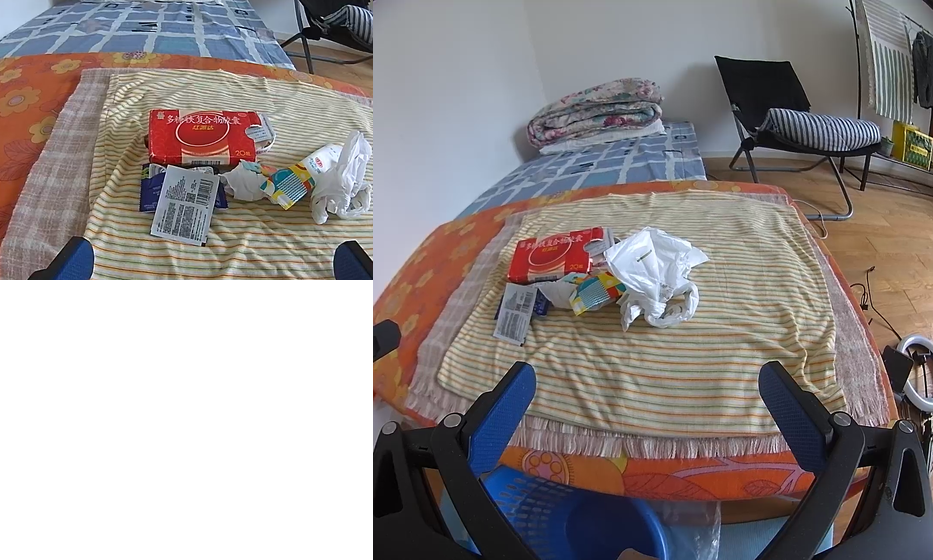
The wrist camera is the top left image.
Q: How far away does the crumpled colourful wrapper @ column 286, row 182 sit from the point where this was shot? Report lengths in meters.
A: 0.320 meters.
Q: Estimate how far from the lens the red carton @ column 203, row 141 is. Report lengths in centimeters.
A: 36.7 centimeters.
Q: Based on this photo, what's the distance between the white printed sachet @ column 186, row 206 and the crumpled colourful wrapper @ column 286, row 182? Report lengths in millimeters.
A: 113 millimeters.
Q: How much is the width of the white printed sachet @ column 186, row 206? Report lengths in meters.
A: 0.059 meters.
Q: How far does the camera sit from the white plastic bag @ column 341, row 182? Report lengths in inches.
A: 11.9 inches.
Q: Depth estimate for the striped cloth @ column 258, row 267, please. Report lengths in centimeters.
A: 27.8 centimeters.
